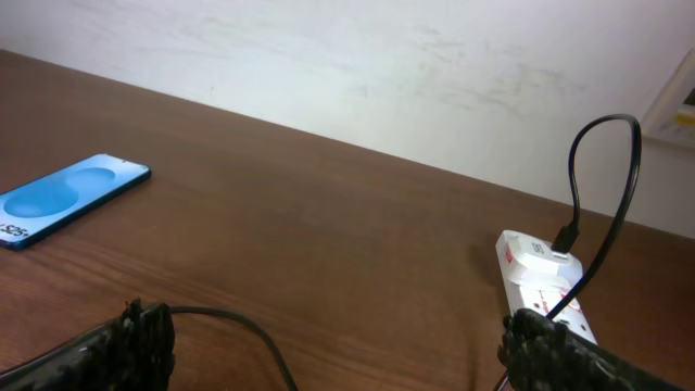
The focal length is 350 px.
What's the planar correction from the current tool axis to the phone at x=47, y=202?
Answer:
28.7 cm left and 7.5 cm down
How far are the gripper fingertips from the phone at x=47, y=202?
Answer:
37.4 cm
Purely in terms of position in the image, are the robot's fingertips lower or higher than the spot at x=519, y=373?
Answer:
higher
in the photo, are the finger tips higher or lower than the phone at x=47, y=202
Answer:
lower
